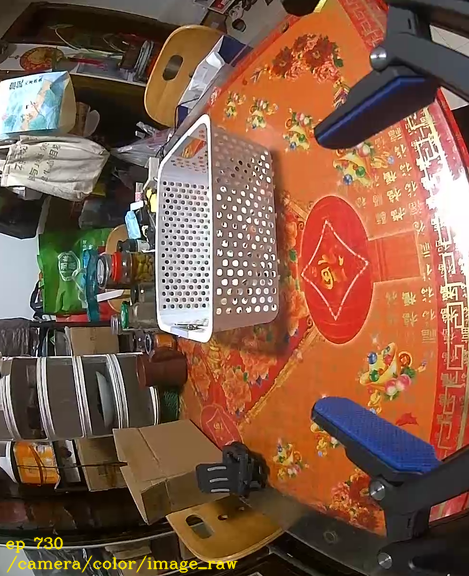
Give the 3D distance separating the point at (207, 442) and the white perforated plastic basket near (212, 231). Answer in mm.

Around 483 mm

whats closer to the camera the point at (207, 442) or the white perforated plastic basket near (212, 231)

The white perforated plastic basket near (212, 231)

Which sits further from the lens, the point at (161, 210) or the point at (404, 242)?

The point at (161, 210)

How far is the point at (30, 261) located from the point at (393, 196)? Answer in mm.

Around 1624 mm

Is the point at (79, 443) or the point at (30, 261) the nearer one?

The point at (79, 443)

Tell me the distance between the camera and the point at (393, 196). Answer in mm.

Around 267 mm

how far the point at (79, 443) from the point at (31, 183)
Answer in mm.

Around 1022 mm

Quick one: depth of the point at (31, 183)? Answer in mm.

Around 816 mm

